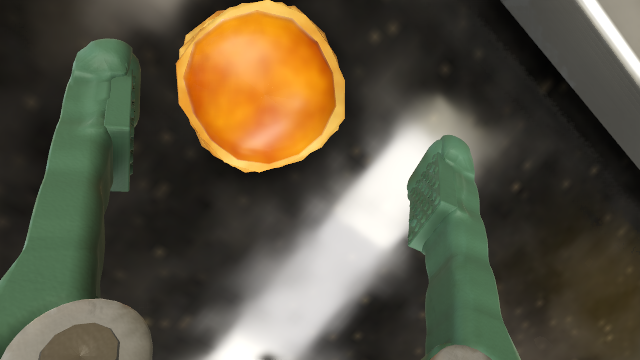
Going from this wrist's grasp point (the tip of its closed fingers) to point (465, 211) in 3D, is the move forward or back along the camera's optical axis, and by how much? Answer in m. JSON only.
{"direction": "back", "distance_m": 0.024}

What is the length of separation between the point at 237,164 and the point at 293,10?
7.7 centimetres

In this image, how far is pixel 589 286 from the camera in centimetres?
28.1

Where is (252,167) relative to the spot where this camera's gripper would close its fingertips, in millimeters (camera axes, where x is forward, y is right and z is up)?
(51, -24, -13)

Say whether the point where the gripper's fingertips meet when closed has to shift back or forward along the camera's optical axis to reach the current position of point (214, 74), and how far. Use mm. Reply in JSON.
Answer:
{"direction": "forward", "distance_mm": 24}

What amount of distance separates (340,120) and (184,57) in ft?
0.26

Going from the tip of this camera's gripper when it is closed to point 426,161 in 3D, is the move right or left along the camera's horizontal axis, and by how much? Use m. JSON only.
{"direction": "right", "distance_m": 0.049}

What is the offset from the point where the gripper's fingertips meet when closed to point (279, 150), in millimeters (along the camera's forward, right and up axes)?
(41, -9, -6)

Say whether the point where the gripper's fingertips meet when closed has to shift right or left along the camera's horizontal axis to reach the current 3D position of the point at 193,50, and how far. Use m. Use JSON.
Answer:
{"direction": "left", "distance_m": 0.045}

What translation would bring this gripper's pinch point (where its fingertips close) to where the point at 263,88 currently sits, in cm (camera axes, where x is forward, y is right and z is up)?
(2.6, -1.4, 2.0)

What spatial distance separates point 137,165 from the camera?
198 mm

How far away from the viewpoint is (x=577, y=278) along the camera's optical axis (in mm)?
277

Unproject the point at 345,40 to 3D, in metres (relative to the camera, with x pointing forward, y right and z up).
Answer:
(0.198, 0.014, 0.075)

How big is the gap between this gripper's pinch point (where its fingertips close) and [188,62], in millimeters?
66

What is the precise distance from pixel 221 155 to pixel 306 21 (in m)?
0.07

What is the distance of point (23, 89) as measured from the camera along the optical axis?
17.8cm

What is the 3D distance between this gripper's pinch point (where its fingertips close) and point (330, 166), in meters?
0.09

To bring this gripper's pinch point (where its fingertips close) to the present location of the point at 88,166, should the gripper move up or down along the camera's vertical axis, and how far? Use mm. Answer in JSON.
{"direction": "down", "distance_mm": 17}

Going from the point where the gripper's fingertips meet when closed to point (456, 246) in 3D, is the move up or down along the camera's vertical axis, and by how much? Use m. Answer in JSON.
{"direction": "down", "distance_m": 0.038}

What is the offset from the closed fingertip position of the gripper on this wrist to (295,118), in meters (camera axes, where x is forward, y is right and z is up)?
(0.034, -0.001, 0.008)
